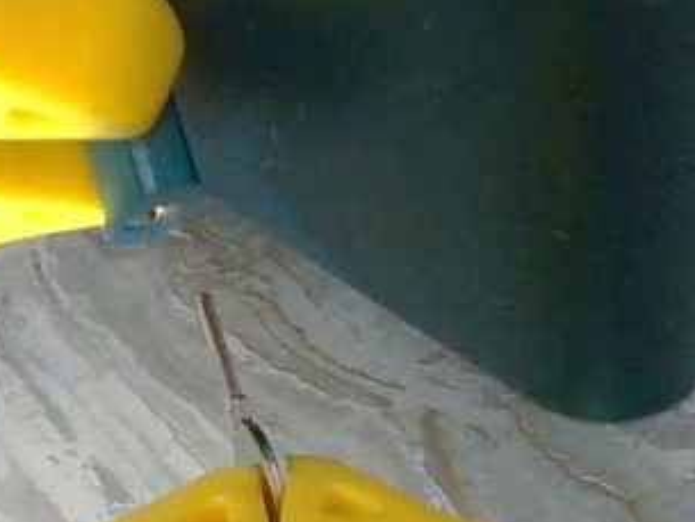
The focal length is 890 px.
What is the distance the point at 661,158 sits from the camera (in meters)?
0.075

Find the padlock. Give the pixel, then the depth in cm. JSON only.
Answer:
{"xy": [137, 178], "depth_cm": 9.8}

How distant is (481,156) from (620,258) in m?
0.015

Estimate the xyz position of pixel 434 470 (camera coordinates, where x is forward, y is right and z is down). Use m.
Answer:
(0.158, 0.014, 0.035)

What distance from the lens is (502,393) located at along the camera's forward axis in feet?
0.533

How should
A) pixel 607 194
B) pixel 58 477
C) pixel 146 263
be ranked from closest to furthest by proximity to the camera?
pixel 607 194 → pixel 58 477 → pixel 146 263

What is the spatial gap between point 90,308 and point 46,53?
0.129 m

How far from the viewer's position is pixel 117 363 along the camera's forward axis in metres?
0.192

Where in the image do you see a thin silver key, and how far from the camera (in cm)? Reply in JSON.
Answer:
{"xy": [229, 370], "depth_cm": 17.7}

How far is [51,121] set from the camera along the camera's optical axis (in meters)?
0.087

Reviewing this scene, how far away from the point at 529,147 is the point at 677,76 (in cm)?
1.3

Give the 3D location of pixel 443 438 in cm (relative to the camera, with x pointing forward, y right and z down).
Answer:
(16.1, 1.6, 3.0)

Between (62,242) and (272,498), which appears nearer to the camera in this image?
(272,498)

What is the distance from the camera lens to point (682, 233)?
0.081 meters

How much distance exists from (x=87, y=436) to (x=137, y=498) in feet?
0.064

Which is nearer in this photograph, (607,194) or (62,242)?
(607,194)

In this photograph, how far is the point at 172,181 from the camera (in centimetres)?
9.9

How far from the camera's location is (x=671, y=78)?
7.0 cm

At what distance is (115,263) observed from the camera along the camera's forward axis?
0.207 m
